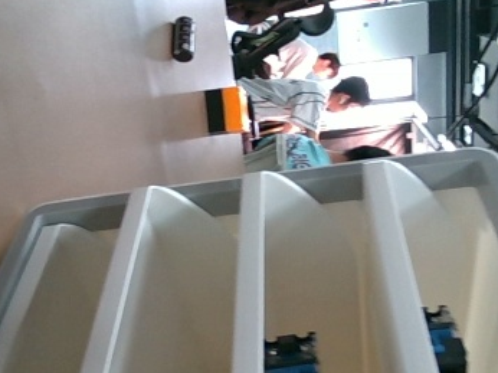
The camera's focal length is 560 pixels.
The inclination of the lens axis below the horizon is 7 degrees.
